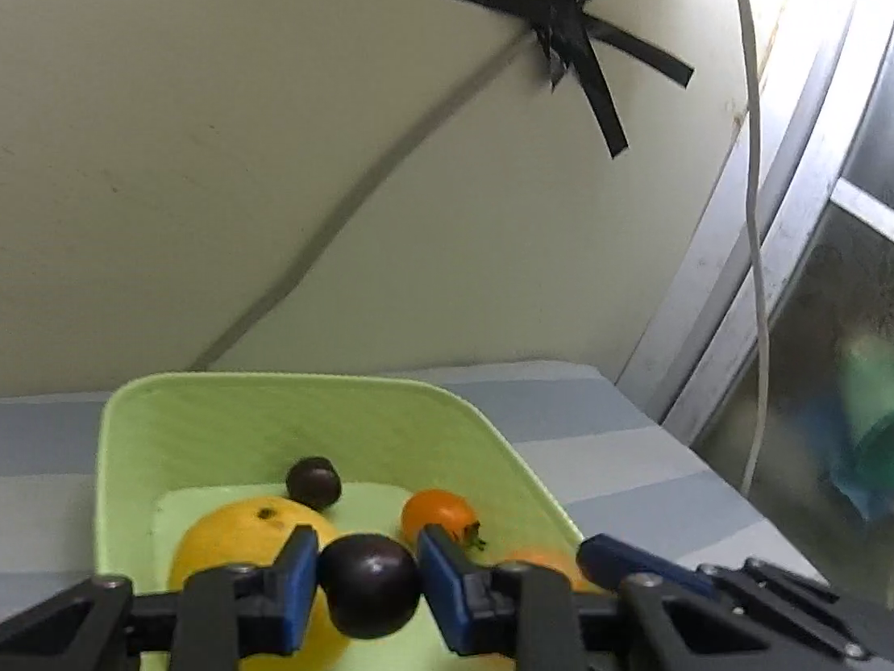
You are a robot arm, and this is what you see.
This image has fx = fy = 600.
Q: Select farther or closer: relative to the camera, which way must the big yellow fruit at column 251, row 544 move to reach the green basket at column 283, row 415?
a. closer
b. farther
A: b. farther
Q: Hey, in this wrist-cam shot, is the big yellow fruit at column 251, row 544 down or up from the green basket at column 283, row 415?
a. up
b. down
A: b. down
Q: Is the dark plum at column 370, row 597 less than 0.04 m wide?
a. Yes
b. No
A: a. Yes
Q: Select farther or closer: relative to the camera, which way must the dark plum at column 370, row 597 move to reach the green basket at column 283, row 415?
a. closer
b. farther
A: b. farther
